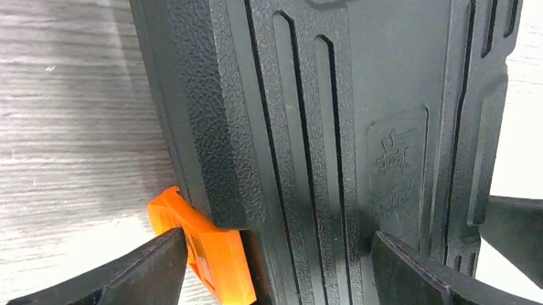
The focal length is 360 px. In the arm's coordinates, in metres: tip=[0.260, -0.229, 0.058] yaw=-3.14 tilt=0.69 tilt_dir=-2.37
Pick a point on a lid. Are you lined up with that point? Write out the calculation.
Lid: at (356, 112)
Spot straight below the gripper: (278, 236)
Error right in the image ≈ 0.015 m
Error up in the image ≈ 0.055 m
Image right, in the arm's axes = (cos(yaw), sin(yaw)) = (cos(-3.14), sin(-3.14)) = (-1.000, -0.002)
Image up, in the arm's axes = (-sin(yaw), cos(yaw)) = (0.002, -1.000)
Move = error right × image right + error up × image up = 0.015 × (-1.000, -0.002) + 0.055 × (0.002, -1.000) = (-0.015, -0.055) m
New position = tip + move = (0.260, -0.229) + (-0.015, -0.055) = (0.245, -0.284) m
Distance to move = √((-0.015)² + (-0.055)²) = 0.057 m
Lined up (within 0.02 m)? 0.057 ≥ 0.02, so no
